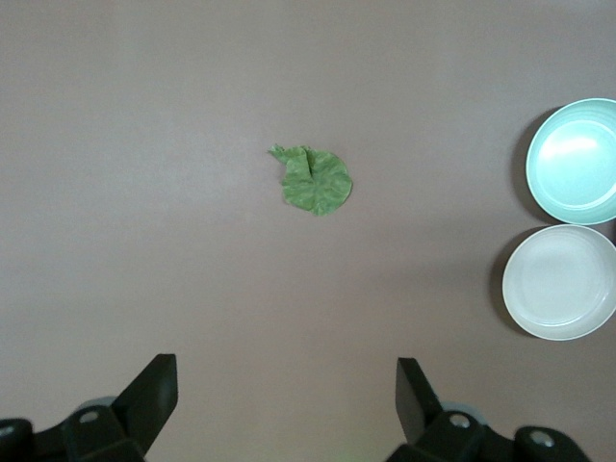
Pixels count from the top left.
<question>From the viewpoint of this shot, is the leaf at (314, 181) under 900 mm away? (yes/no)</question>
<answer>yes</answer>
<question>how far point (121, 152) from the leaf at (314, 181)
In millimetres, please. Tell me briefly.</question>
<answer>Close to 334 mm.</answer>
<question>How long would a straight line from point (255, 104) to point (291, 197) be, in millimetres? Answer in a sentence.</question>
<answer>The distance is about 165 mm.</answer>
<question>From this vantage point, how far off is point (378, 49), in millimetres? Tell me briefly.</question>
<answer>Somewhere near 601 mm.</answer>
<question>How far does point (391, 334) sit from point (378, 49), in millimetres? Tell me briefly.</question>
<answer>Approximately 481 mm.</answer>
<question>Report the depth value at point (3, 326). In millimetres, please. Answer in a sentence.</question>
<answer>It's 683 mm away.</answer>
